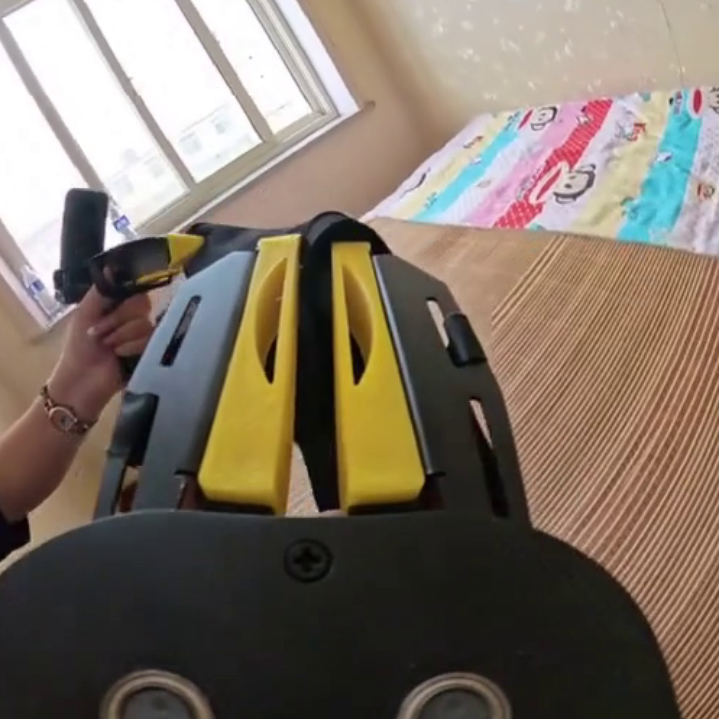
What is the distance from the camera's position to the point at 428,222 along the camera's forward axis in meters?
1.184

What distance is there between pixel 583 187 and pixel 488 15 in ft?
3.083

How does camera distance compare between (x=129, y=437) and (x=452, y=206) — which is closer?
(x=129, y=437)

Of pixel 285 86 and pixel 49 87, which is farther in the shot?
pixel 285 86

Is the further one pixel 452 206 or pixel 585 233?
pixel 452 206

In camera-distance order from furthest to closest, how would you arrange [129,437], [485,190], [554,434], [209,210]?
[209,210], [485,190], [554,434], [129,437]

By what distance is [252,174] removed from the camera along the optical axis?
166.4cm

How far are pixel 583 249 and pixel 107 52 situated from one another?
2039 mm

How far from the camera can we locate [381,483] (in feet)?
0.223

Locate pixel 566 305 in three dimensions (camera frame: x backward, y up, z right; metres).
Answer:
(-0.697, 0.079, 0.379)

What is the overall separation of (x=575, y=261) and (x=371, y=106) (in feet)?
5.011

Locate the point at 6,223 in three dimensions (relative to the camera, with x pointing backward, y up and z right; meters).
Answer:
(-1.302, 0.508, -1.579)

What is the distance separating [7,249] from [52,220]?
0.253 metres

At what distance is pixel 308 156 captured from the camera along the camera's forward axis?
1725 mm

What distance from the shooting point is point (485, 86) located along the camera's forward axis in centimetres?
147.1

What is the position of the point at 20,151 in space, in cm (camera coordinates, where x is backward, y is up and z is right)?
(-122.6, 83.5, -151.3)

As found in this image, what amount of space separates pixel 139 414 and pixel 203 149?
200.6 centimetres

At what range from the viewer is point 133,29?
4.154 feet

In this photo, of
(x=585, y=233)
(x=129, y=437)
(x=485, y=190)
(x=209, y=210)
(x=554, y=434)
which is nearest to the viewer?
(x=129, y=437)

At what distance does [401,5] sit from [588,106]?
39.32 inches

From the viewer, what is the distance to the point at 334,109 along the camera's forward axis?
6.064 ft

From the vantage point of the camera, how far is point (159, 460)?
0.065 metres

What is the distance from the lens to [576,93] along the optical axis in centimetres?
120.5
